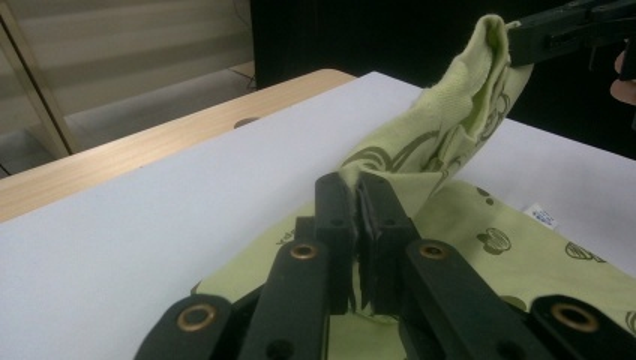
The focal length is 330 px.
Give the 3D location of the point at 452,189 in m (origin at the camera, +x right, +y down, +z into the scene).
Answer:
(0.125, 0.010, 0.304)

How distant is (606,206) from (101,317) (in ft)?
1.428

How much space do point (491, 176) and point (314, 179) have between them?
0.185 meters

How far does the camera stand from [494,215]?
0.933 ft

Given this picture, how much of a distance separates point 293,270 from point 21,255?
0.266 metres

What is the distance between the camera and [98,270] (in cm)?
22.5

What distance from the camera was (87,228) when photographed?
0.829ft

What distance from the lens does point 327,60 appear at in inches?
53.30

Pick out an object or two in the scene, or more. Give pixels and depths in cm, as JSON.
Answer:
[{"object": "green cloth", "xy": [450, 135], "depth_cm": 17.4}]

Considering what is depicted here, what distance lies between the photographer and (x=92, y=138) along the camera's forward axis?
4.772ft

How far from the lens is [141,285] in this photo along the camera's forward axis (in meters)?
0.218

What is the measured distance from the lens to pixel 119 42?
1.204 meters

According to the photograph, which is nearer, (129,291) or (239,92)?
(129,291)

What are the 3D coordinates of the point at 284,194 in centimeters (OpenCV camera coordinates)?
(-3.2, 1.4, 29.9)

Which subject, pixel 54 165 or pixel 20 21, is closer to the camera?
pixel 54 165

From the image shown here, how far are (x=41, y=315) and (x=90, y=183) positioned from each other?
16.1cm

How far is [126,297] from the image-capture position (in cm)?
21.0

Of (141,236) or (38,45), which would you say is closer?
(141,236)
